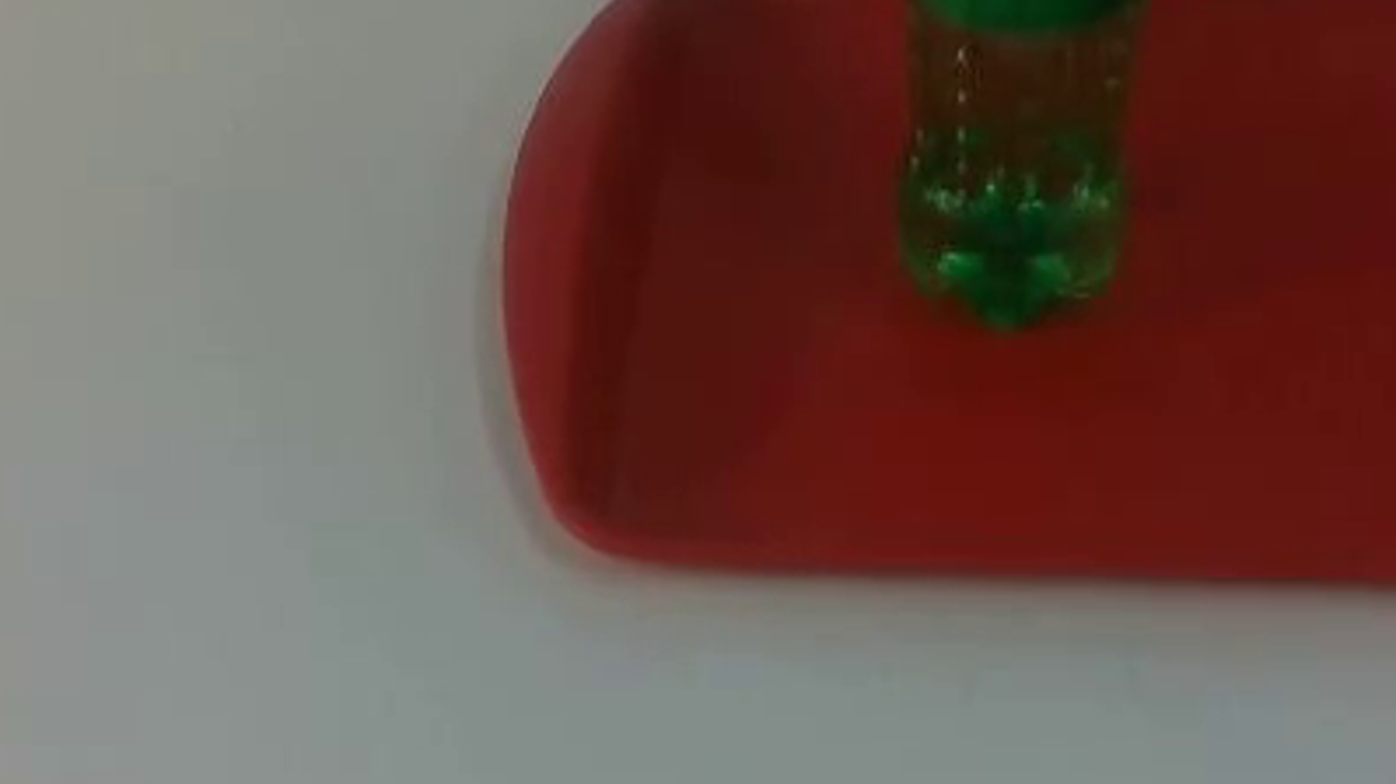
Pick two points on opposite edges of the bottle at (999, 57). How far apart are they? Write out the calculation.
True size ≈ 5.3 cm
Edge pixels: (910, 56), (1130, 60)
Apparent size = √((1130 − 910)² + (60 − 56)²) = 220 px
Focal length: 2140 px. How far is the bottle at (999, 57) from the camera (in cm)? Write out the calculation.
Distance from the camera = focal length × true size ÷ apparent size = 2140 × 5.3 ÷ 220 = 51.6 cm
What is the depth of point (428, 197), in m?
0.63
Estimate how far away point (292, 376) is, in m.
0.58
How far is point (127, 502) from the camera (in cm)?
55.3
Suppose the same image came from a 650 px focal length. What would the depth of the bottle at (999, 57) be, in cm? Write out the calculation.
Distance from the camera = focal length × true size ÷ apparent size = 650 × 5.3 ÷ 220 = 15.7 cm
